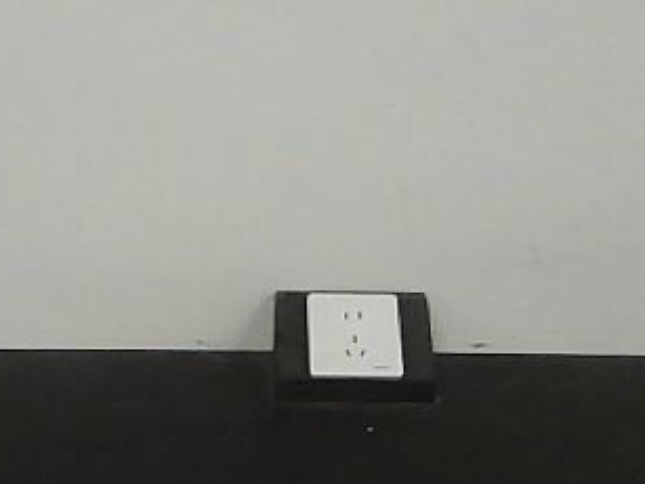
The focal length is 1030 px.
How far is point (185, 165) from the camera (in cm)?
95.0
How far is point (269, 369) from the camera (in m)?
0.99
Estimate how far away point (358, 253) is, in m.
0.98
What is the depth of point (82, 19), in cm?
89.3
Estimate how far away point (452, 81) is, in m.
0.91
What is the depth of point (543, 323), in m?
1.01
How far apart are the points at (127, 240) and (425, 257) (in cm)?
28.4
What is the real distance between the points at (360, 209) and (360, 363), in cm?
14.3
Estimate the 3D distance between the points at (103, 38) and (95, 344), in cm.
30.2
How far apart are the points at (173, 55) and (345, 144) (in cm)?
17.4
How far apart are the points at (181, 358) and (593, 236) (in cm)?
41.3
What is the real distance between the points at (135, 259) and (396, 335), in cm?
25.6
